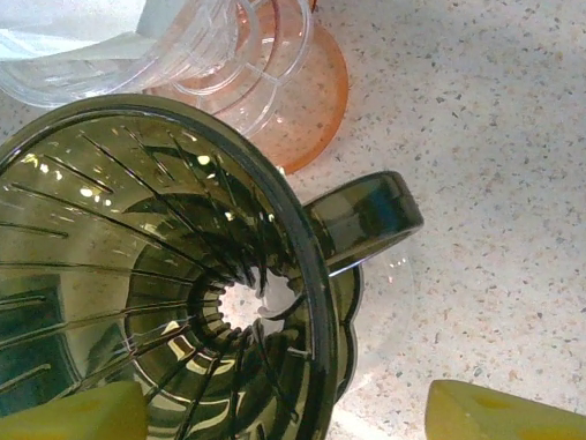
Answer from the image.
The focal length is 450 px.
Please tell me the depth of the empty olive-green dripper near (128, 301) as seen from the camera. Reply in plain English. Approximately 5.8 in.
Depth to the surface at (68, 114), please. Reply in plain English. Roughly 4.0 in from the viewpoint.
What depth would a depth sensor at the camera report for the white coffee filter near (36, 1)? Reply in plain English. The white coffee filter near (36, 1) sits about 6.3 in away.
What distance is there between the surface at (67, 403) and the white coffee filter near (36, 1)? Reply in plain English. That's roughly 5.8 in.
What's the as-the-crow-flies distance from the surface at (73, 107) to the empty olive-green dripper near (128, 301)? Reply in plain English. ~2.8 in
How far off is the surface at (67, 403) from whoever took this picture? Reply in plain English. Looks like 3.0 in.
Please determine how far apart the surface at (383, 210) and the surface at (302, 45) are. Reply in plain English. My estimate is 8.4 in.
